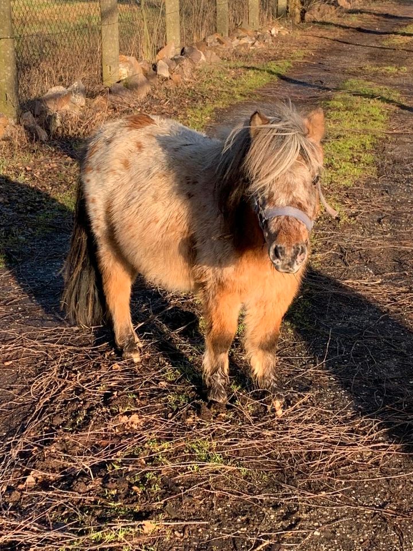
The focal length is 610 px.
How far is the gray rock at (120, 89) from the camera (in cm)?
989.1
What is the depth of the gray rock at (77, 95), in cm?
907.8
